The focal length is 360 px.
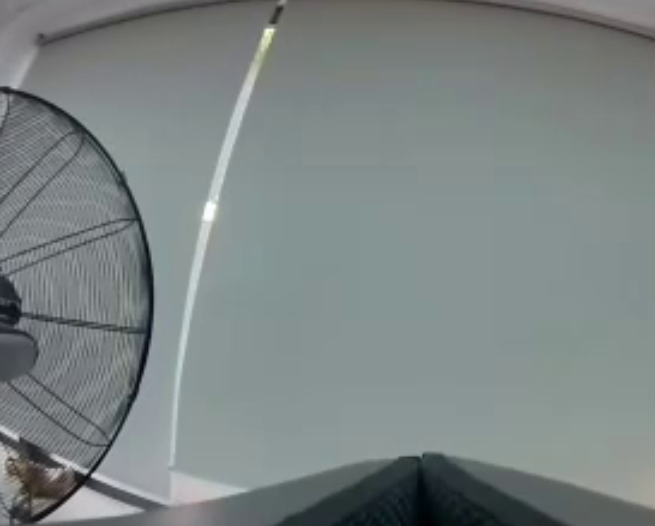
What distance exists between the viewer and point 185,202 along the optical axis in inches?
53.50

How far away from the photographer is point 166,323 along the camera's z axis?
4.118ft

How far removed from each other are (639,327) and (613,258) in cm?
25.6

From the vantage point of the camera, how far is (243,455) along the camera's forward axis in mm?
1091

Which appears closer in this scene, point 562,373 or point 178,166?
point 562,373

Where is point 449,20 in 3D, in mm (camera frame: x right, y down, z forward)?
(471, -1057, 1352)

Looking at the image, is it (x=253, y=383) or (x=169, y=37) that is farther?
(x=169, y=37)

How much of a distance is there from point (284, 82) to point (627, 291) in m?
1.49

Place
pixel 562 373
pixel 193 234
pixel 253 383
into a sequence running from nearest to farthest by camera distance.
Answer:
1. pixel 562 373
2. pixel 253 383
3. pixel 193 234

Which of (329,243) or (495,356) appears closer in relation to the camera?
(495,356)

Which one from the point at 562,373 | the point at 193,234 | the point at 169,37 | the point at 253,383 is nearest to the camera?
the point at 562,373

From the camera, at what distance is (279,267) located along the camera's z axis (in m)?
1.21

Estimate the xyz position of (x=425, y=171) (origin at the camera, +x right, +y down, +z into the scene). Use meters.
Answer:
(0.323, -0.313, 1.187)

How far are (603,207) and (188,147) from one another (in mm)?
1563

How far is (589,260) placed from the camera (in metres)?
0.99

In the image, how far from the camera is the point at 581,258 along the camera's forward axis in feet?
3.27

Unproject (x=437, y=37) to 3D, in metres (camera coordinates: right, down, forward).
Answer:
(0.411, -0.947, 1.337)

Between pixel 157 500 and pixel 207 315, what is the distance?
66.8 centimetres

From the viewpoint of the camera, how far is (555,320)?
971 millimetres

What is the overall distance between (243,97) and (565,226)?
1.31 m

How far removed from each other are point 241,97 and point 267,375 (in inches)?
41.75

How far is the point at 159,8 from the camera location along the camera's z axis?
177.0 centimetres

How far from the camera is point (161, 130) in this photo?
4.873 ft
